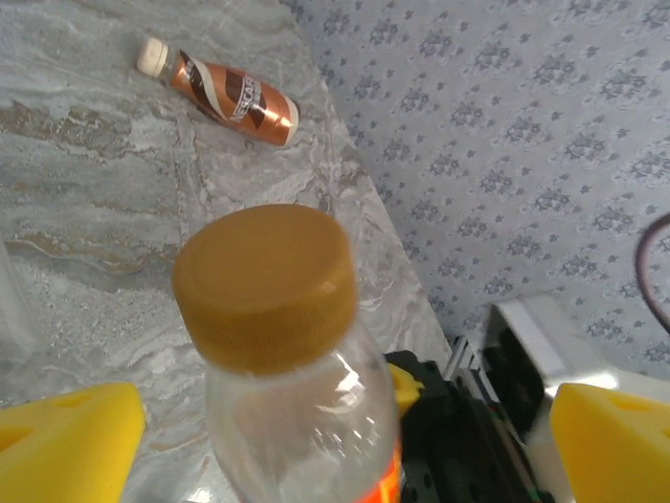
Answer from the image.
**Which is nearer to us in this shot, the gold cap at (264, 284) or the surface at (148, 26)?**
gold cap at (264, 284)

**I need the depth offset of the surface at (181, 102) relative to the surface at (110, 401), please. In mm, please. Number only.**
333

**Find which of the surface at (182, 147) and the surface at (20, 159) lies farther from the camera.**
surface at (182, 147)

**Can you tell how far the surface at (213, 198) is from the camera (mm)? Number only.**
411

**What's the depth to the surface at (587, 399) (mm)? Number only.**
80

**Kindly provide the distance between the gold cap at (264, 284) and the surface at (181, 102). In mm, please. Number only.**
398

**So how far is the surface at (20, 159) from the surface at (148, 26) (mm)? Number only.**
204

